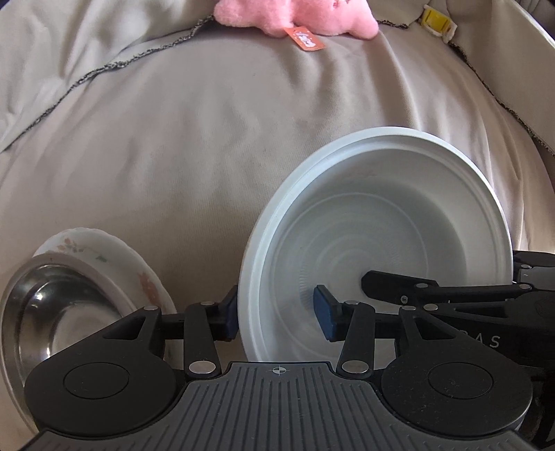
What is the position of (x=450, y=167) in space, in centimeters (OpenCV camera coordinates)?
(8.5, -3.0, 10.5)

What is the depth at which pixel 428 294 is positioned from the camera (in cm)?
11.2

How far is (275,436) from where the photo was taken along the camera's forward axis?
3.9 centimetres

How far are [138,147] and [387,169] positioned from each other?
22.9cm

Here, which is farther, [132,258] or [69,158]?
[69,158]

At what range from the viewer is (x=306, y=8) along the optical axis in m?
0.251

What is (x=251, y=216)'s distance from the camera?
215 mm

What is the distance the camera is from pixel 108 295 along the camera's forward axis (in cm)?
12.8

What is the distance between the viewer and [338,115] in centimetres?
24.9

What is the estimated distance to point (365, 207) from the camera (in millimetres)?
147

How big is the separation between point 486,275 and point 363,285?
0.078 metres

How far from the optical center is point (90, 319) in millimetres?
165

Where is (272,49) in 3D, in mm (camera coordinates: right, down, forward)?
(-8, -232, 275)

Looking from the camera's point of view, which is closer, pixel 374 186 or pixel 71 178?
pixel 374 186

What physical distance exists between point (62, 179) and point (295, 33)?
338 millimetres

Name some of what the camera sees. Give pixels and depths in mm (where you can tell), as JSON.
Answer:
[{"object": "floral ceramic bowl", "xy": [114, 256], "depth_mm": 165}, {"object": "white plastic bowl", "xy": [381, 226], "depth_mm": 149}, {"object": "beige blanket", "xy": [207, 138], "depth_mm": 232}, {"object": "steel bowl", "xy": [52, 308]}]
